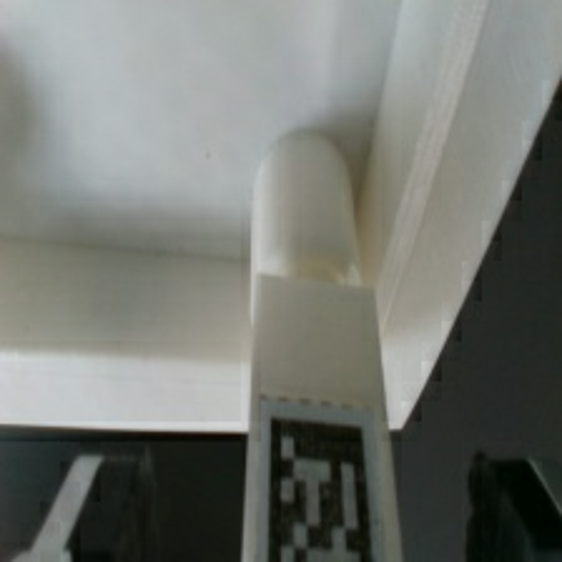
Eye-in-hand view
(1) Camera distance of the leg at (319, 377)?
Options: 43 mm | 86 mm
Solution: 86 mm
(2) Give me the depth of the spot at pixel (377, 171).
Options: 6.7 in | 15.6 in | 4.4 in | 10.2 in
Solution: 4.4 in
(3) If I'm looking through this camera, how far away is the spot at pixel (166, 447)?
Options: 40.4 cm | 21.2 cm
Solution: 21.2 cm
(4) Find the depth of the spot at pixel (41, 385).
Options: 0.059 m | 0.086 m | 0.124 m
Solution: 0.124 m
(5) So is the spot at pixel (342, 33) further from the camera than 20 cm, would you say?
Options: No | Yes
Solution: No
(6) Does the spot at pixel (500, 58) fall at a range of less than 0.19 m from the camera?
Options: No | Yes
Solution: Yes
